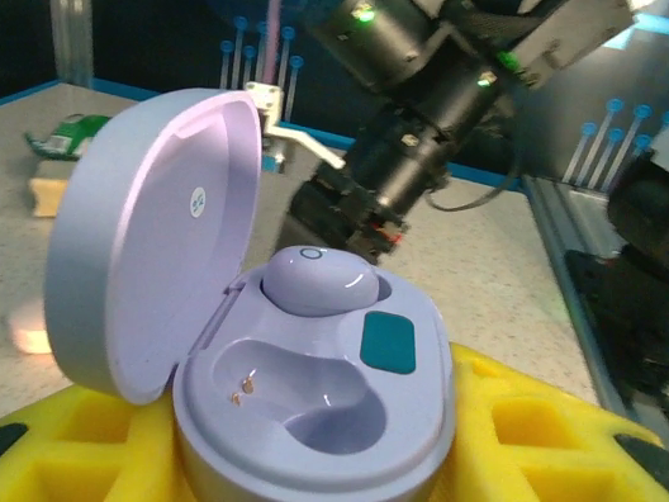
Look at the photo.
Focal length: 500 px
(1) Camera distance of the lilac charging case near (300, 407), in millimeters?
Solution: 70
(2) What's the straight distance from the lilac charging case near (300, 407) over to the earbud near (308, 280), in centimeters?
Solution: 2.2
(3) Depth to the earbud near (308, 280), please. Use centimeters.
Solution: 8.5
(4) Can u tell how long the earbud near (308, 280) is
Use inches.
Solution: 0.8
